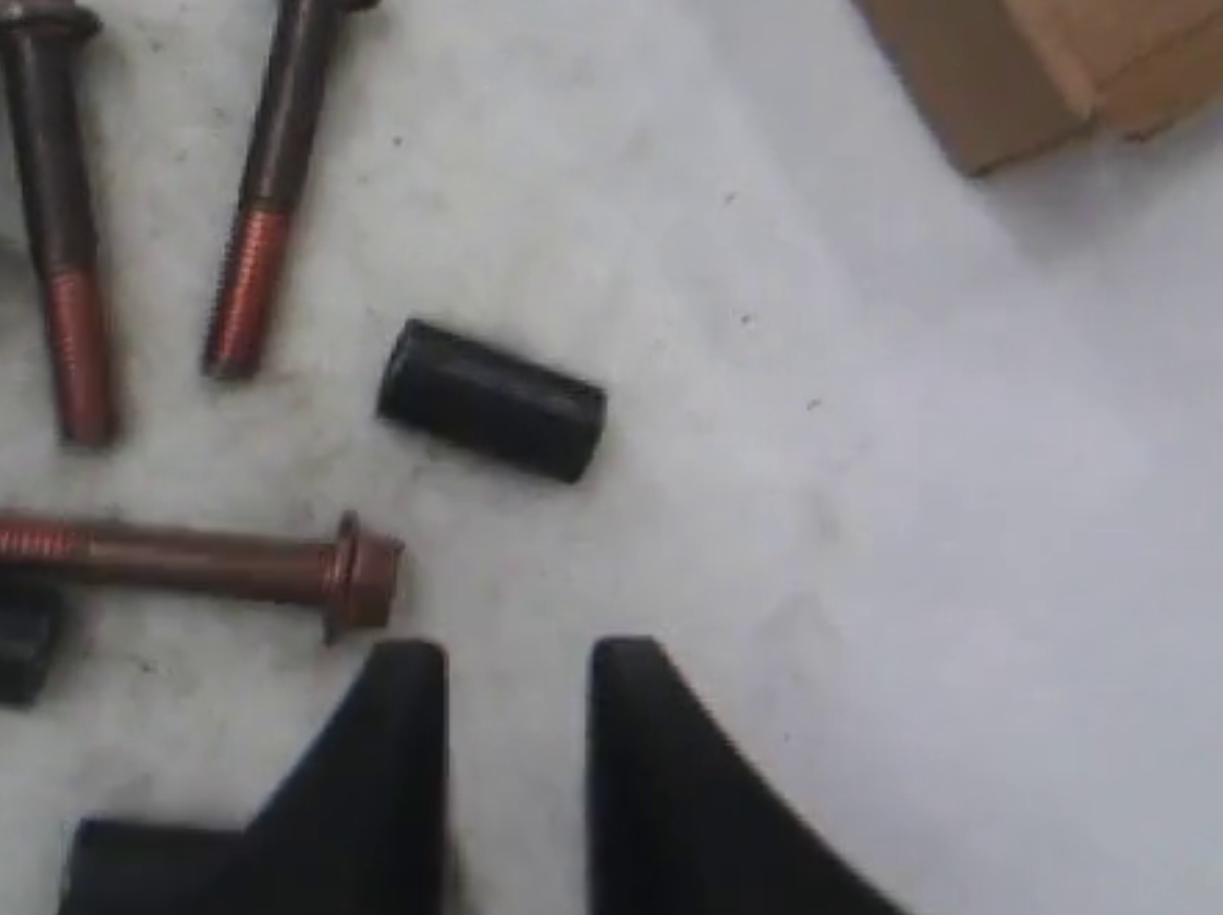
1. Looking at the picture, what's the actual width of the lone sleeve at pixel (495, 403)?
1.7 cm
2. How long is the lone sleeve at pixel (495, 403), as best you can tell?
3.5 cm
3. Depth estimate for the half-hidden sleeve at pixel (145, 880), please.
19.0 cm
